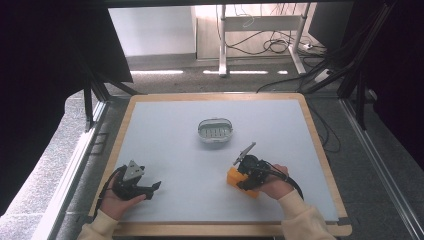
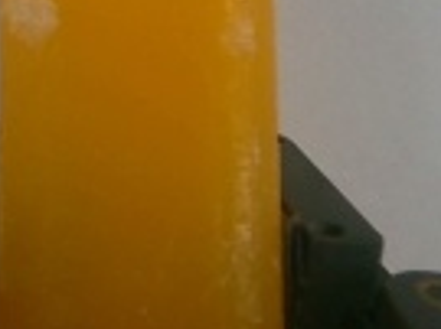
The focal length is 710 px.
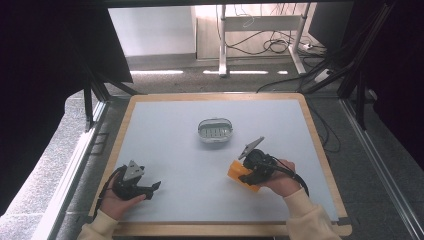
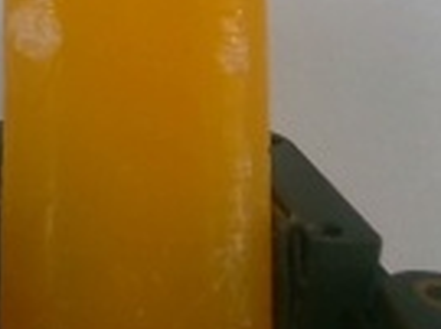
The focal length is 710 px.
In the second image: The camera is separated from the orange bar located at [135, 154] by 3 inches.
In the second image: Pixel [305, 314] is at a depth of 3 inches.
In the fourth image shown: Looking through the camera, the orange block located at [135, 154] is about 3 inches away.
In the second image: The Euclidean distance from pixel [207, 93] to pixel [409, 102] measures 3 inches.
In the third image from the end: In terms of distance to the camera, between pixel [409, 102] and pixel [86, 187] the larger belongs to pixel [409, 102].
